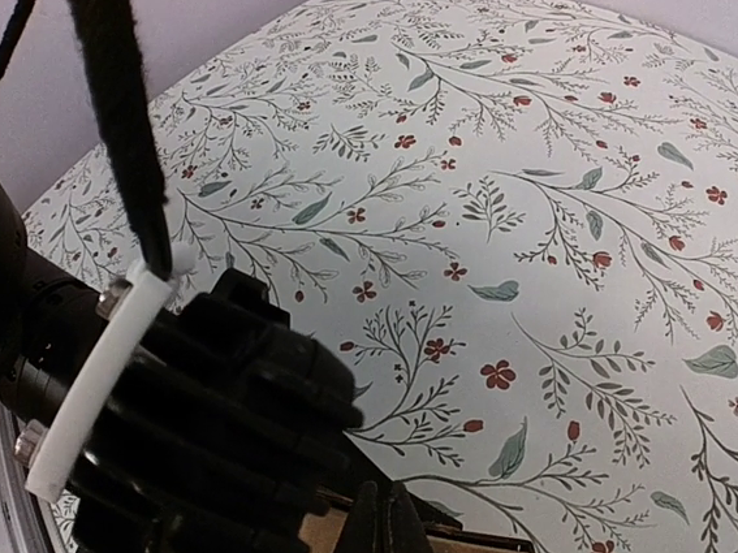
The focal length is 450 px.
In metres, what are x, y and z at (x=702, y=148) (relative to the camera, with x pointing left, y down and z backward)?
(-0.249, -0.095, -0.257)

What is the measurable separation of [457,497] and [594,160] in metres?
0.236

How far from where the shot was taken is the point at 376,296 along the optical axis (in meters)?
0.260

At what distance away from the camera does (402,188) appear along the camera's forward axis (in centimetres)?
30.5

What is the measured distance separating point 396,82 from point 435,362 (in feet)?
0.905

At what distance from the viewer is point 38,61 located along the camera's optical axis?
0.425 meters

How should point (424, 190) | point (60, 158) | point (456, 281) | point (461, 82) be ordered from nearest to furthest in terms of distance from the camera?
1. point (456, 281)
2. point (424, 190)
3. point (461, 82)
4. point (60, 158)

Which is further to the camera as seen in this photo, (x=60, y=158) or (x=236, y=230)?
(x=60, y=158)

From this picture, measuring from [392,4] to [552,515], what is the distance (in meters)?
0.577

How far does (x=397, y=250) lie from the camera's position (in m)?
0.275

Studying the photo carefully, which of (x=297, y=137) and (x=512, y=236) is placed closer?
(x=512, y=236)

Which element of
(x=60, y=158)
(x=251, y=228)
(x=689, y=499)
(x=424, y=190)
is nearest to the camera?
(x=689, y=499)

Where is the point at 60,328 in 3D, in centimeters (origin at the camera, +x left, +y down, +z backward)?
(9.6, 1.7, -11.5)

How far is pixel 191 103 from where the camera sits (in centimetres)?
48.0

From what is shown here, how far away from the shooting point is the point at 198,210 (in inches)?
13.93

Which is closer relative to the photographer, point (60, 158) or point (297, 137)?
point (297, 137)

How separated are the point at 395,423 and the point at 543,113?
258mm

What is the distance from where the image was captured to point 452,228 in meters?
0.274

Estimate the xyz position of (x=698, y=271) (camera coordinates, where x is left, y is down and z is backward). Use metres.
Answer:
(-0.193, -0.002, -0.211)

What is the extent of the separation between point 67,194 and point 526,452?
1.801 ft

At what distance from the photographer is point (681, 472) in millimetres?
159

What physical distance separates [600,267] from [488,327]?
76 millimetres

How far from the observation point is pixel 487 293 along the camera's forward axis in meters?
0.242
